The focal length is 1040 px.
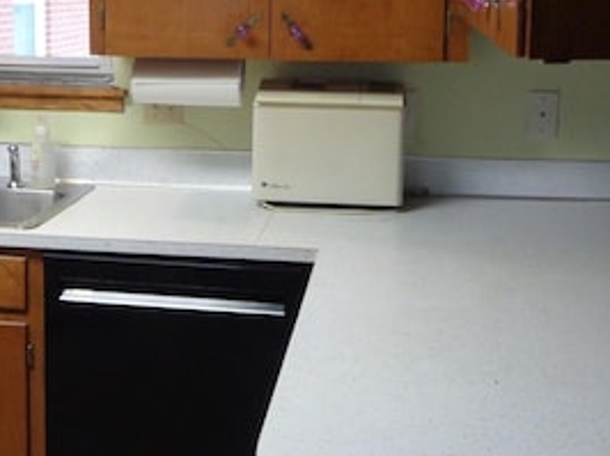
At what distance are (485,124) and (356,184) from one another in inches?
16.9

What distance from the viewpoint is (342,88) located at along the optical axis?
2.53 metres

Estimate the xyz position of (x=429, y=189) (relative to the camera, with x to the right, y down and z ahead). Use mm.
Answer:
(317, -103, 2709)

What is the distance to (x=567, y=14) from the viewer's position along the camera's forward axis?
4.13 feet

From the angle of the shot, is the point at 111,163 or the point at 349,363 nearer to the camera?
the point at 349,363

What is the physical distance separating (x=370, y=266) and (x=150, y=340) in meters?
0.54

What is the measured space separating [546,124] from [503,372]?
1311mm

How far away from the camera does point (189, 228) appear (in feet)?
7.52

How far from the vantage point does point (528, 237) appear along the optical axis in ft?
7.48

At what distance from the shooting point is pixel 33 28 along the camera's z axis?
283 cm

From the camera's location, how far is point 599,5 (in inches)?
49.2

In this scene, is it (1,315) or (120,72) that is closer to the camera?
(1,315)

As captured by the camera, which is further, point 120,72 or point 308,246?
point 120,72

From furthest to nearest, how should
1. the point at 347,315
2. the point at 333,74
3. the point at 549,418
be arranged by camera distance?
1. the point at 333,74
2. the point at 347,315
3. the point at 549,418

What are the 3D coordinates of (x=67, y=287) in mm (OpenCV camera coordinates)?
(-519, 130, 2243)

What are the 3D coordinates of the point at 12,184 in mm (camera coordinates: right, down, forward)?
(-780, -116, 2711)

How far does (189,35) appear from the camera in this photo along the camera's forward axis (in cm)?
241

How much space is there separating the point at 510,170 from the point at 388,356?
128 centimetres

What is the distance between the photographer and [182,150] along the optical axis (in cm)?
274

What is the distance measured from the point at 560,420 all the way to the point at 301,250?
91cm

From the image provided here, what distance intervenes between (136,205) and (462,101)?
863 millimetres

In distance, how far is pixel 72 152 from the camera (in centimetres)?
276

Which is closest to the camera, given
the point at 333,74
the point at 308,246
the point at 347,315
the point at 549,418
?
the point at 549,418
